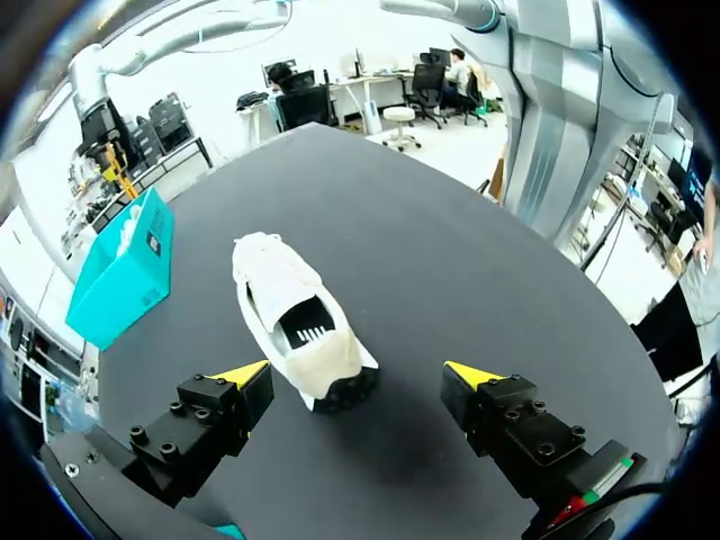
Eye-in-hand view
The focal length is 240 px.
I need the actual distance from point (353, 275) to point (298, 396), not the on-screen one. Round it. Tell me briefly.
Close to 7 in.
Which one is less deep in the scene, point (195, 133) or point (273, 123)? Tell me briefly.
point (195, 133)
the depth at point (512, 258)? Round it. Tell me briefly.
About 13 in from the camera.
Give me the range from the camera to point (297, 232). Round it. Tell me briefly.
Somewhere near 17 in.
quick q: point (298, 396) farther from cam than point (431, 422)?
yes
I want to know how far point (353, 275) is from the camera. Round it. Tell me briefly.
Roughly 14 in from the viewpoint.
